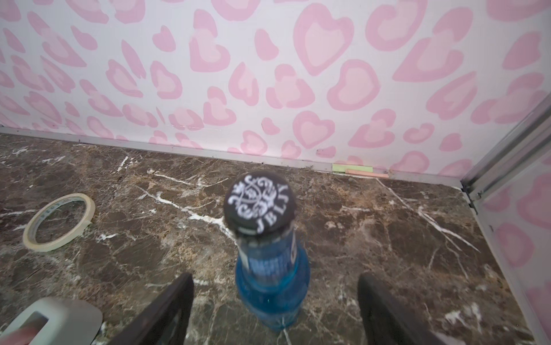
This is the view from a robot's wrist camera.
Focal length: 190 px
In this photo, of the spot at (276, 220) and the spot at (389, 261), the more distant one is the spot at (389, 261).
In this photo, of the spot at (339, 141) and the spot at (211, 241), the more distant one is the spot at (339, 141).
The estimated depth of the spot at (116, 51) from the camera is 32 cm.
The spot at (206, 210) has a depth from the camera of 32 cm.
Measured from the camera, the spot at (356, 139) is 34 cm away.
